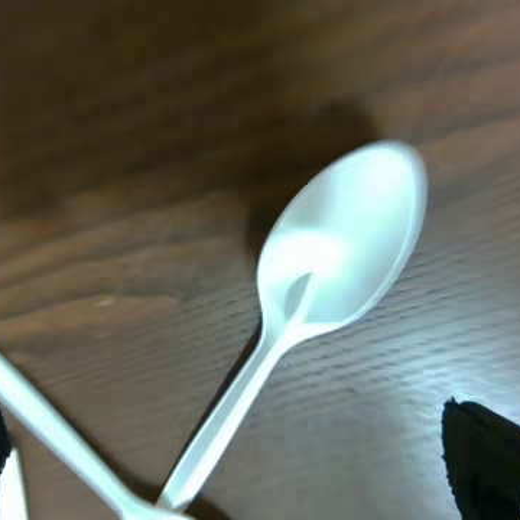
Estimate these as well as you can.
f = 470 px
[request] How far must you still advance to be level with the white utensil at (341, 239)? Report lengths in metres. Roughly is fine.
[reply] 0.05 m
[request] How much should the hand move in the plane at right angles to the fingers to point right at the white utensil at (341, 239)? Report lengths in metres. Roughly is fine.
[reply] right by 0.04 m / up by 0.02 m
